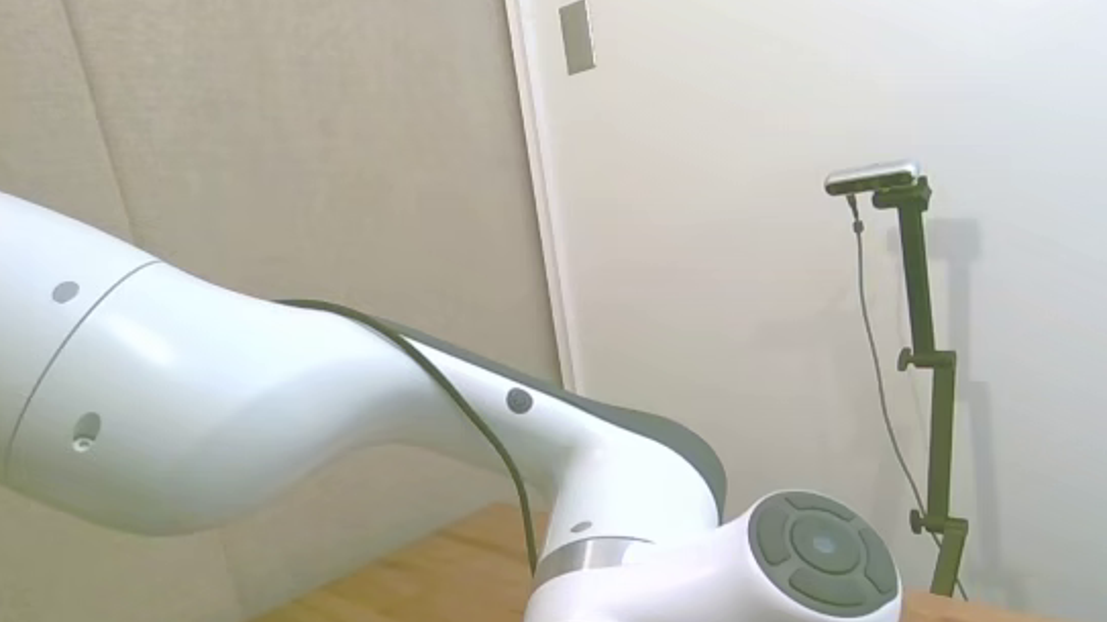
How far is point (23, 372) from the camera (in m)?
0.28
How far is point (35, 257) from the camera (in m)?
0.29
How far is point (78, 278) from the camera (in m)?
0.30
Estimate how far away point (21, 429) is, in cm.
29.0
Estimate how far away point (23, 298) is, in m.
0.29
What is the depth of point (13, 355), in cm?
28.4
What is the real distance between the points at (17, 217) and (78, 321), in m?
0.05
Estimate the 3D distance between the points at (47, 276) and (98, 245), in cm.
2.7
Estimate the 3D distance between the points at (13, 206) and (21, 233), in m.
0.02
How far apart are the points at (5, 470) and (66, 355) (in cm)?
5.4
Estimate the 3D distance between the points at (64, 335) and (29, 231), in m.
0.05
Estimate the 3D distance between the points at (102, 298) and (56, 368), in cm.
3.1
